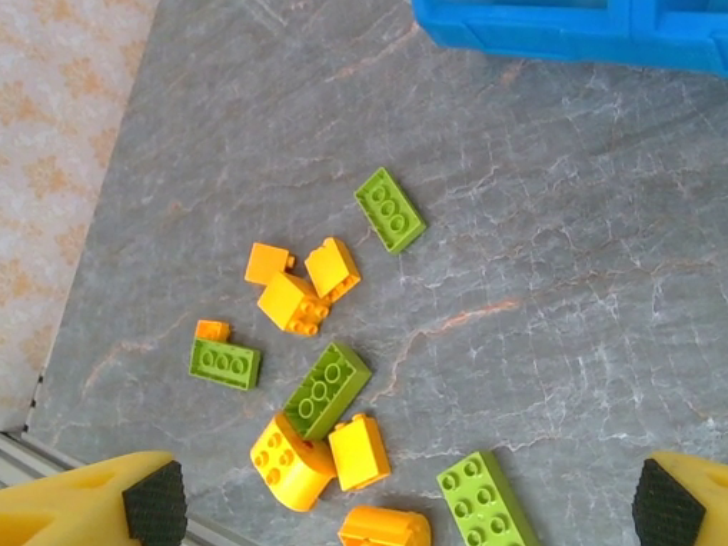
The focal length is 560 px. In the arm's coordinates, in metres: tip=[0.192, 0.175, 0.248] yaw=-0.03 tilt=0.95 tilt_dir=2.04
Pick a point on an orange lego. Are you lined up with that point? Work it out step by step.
Orange lego: pixel (386, 542)
Spot straight below the gripper: (672, 469)
Error right in the picture ~ -0.147 m
Error up in the picture ~ -0.037 m
Picture right, in the arm's axes = (cos(yaw), sin(yaw)) = (cos(-0.03), sin(-0.03)) = (1.000, -0.030)
Picture up, in the arm's axes = (-sin(yaw), cos(yaw)) = (0.030, 1.000)
Move = error right * picture right + error up * picture up = -0.147 * (1.000, -0.030) + (-0.037) * (0.030, 1.000) = (-0.148, -0.033) m
New position = tip + move = (0.192, 0.175) + (-0.148, -0.033) = (0.044, 0.142) m
Length of the move = sqrt((-0.148)**2 + (-0.033)**2) = 0.152 m
Lined up (within 0.02 m)? 0.152 >= 0.02, so no
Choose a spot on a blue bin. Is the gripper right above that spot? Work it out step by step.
Blue bin: pixel (717, 0)
Spot straight below the gripper: (672, 469)
Error right in the picture ~ 0.066 m
Error up in the picture ~ 0.258 m
Picture right, in the arm's axes = (cos(yaw), sin(yaw)) = (cos(-0.03), sin(-0.03)) = (1.000, -0.030)
Picture up, in the arm's axes = (-sin(yaw), cos(yaw)) = (0.030, 1.000)
Move = error right * picture right + error up * picture up = 0.066 * (1.000, -0.030) + 0.258 * (0.030, 1.000) = (0.074, 0.256) m
New position = tip + move = (0.192, 0.175) + (0.074, 0.256) = (0.266, 0.431) m
Length of the move = sqrt(0.074**2 + 0.256**2) = 0.266 m
Lined up (within 0.02 m)? 0.266 >= 0.02, so no
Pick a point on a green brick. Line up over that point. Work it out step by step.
Green brick: pixel (501, 539)
Spot straight below the gripper: (672, 469)
Error right in the picture ~ -0.086 m
Error up in the picture ~ -0.035 m
Picture right, in the arm's axes = (cos(yaw), sin(yaw)) = (cos(-0.03), sin(-0.03)) = (1.000, -0.030)
Picture up, in the arm's axes = (-sin(yaw), cos(yaw)) = (0.030, 1.000)
Move = error right * picture right + error up * picture up = -0.086 * (1.000, -0.030) + (-0.035) * (0.030, 1.000) = (-0.087, -0.032) m
New position = tip + move = (0.192, 0.175) + (-0.087, -0.032) = (0.105, 0.143) m
Length of the move = sqrt((-0.087)**2 + (-0.032)**2) = 0.093 m
Lined up before the move (within 0.02 m)? 0.093 >= 0.02, so no
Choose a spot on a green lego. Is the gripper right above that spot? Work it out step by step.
Green lego: pixel (338, 375)
Spot straight below the gripper: (672, 469)
Error right in the picture ~ -0.198 m
Error up in the picture ~ 0.063 m
Picture right, in the arm's axes = (cos(yaw), sin(yaw)) = (cos(-0.03), sin(-0.03)) = (1.000, -0.030)
Picture up, in the arm's axes = (-sin(yaw), cos(yaw)) = (0.030, 1.000)
Move = error right * picture right + error up * picture up = -0.198 * (1.000, -0.030) + 0.063 * (0.030, 1.000) = (-0.196, 0.069) m
New position = tip + move = (0.192, 0.175) + (-0.196, 0.069) = (-0.004, 0.244) m
Length of the move = sqrt((-0.196)**2 + 0.069**2) = 0.208 m
Lined up (within 0.02 m)? 0.208 >= 0.02, so no
